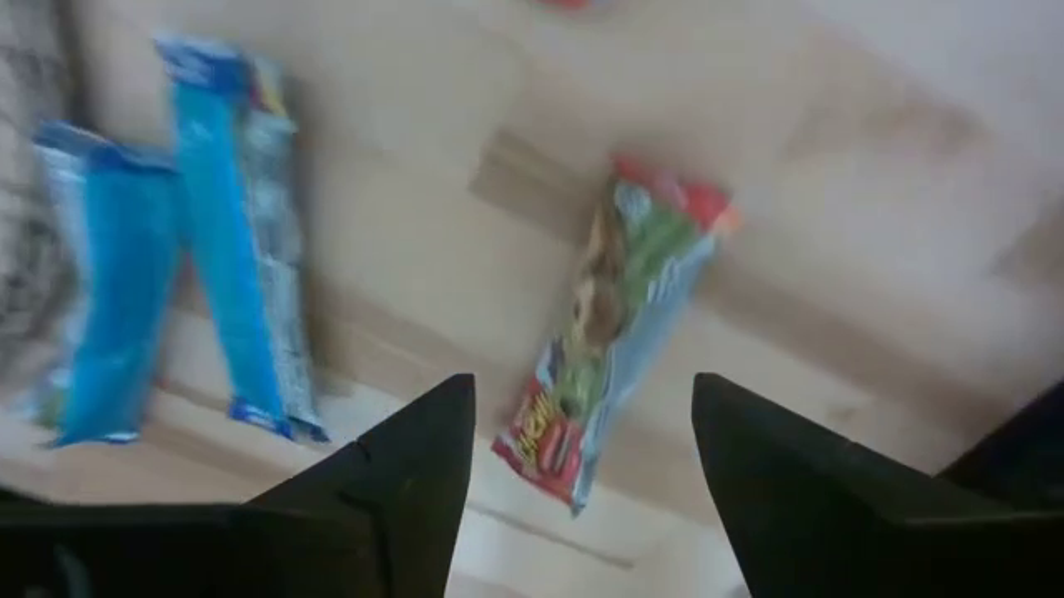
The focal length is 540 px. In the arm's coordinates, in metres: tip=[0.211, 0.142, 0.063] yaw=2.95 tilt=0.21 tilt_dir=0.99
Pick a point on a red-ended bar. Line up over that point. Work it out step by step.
Red-ended bar: pixel (614, 333)
Where the gripper would land: (585, 232)
Gap right in the picture ≈ 0.011 m
Gap up in the picture ≈ -0.032 m
Picture right, in the arm's axes = (cos(yaw), sin(yaw)) = (cos(2.95), sin(2.95)) = (-0.982, 0.190)
Picture up, in the arm's axes = (-sin(yaw), cos(yaw)) = (-0.190, -0.982)
Move = gap right · picture right + gap up · picture up = 0.011 · (-0.982, 0.190) + (-0.032) · (-0.190, -0.982) = (-0.005, 0.034) m
Goal = tip + move = (0.211, 0.142) + (-0.005, 0.034) = (0.206, 0.176) m
Distance to move = √((-0.005)² + 0.034²) = 0.034 m
Already lined up (within 0.02 m)? 0.034 ≥ 0.02, so no
